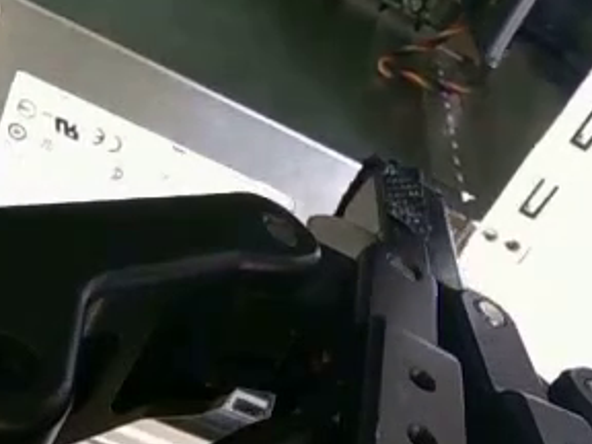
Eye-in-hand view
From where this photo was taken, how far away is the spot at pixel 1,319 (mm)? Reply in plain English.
About 76mm.

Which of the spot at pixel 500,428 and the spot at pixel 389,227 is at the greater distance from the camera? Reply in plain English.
The spot at pixel 389,227, by depth.

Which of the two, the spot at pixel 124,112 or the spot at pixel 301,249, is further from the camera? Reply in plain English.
The spot at pixel 124,112, I'd say.

